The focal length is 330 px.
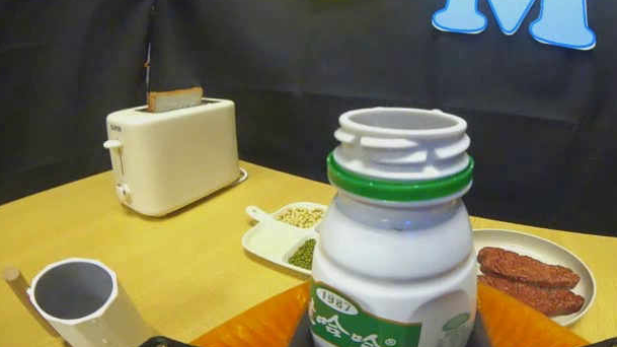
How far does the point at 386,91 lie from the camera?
2.152 ft

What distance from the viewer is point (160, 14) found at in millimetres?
961

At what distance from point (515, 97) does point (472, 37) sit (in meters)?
0.164

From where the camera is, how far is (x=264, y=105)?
81.7cm

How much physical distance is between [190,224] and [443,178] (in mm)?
441

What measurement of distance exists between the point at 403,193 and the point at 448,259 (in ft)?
0.088

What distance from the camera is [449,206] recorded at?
81 millimetres

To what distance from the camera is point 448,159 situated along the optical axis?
0.076 metres

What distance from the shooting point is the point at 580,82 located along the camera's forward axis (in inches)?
17.85

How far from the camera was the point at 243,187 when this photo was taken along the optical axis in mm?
590

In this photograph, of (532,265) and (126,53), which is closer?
(532,265)

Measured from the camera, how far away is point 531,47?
484mm

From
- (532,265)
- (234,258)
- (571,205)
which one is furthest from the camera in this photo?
(571,205)

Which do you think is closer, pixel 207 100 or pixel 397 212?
pixel 397 212

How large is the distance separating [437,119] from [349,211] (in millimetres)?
39

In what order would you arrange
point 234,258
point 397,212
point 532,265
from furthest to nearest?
point 234,258, point 532,265, point 397,212

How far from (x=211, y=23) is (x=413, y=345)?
0.997 m

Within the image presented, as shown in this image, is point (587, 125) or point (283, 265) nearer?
point (283, 265)

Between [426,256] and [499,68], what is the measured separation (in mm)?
612

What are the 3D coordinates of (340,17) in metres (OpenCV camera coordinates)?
(0.054, -0.393, 0.660)

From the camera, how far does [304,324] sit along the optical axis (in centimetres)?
11.0

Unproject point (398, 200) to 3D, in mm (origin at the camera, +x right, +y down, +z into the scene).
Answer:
(21, 8, 77)

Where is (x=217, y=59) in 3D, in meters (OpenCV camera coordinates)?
(-0.273, -0.354, 0.865)
